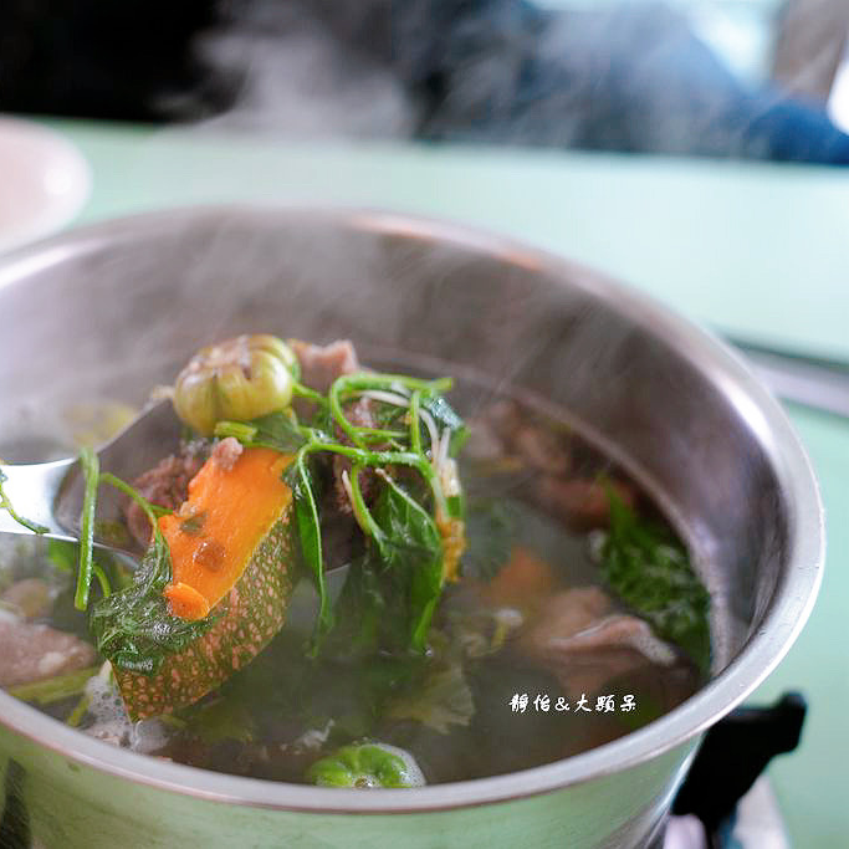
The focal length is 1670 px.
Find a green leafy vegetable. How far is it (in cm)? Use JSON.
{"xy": [656, 579], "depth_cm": 44.9}
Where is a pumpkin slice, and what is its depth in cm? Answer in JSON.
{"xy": [223, 578], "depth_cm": 38.2}
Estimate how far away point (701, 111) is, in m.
0.83
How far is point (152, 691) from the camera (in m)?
0.39
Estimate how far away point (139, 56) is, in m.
0.91
